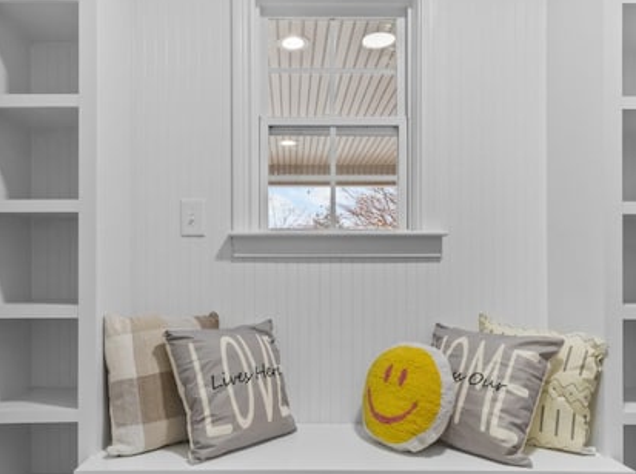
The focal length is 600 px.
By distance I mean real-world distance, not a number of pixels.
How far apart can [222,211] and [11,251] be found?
2.26ft

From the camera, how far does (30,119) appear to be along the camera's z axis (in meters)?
2.00

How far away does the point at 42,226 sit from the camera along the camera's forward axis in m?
2.15

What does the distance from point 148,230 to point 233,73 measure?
2.07ft

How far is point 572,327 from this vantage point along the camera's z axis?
1.93 meters

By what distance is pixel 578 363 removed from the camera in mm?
1736

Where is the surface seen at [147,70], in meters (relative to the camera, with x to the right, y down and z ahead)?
(-0.60, -0.59, 2.18)

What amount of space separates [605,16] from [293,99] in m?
1.08

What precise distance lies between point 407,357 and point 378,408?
0.18 meters

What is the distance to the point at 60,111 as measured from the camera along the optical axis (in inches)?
74.8

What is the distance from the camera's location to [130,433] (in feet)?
5.76

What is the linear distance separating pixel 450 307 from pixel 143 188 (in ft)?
3.83

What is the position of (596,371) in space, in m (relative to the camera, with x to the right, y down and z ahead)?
(0.83, 0.40, 1.73)

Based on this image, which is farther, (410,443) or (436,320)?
(436,320)

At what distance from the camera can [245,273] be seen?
2.15 meters

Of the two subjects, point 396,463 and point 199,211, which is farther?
point 199,211

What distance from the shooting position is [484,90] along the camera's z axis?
7.11 ft

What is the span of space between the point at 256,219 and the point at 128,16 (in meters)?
0.82

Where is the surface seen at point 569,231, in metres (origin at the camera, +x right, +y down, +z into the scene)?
(0.84, -0.02, 1.97)

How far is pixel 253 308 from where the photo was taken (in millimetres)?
2142

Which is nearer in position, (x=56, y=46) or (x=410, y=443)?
(x=410, y=443)
